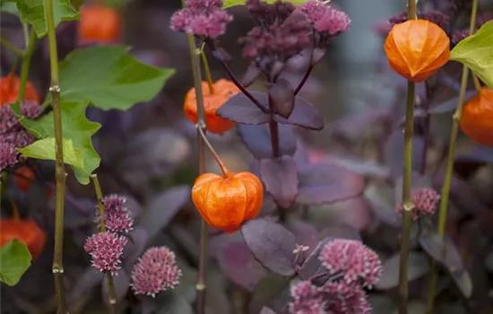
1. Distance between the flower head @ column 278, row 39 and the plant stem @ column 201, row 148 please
Approx. 12.0 centimeters.
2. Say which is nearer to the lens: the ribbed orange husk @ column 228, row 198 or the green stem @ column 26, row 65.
The ribbed orange husk.
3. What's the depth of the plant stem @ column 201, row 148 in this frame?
Approx. 76.1 centimeters.
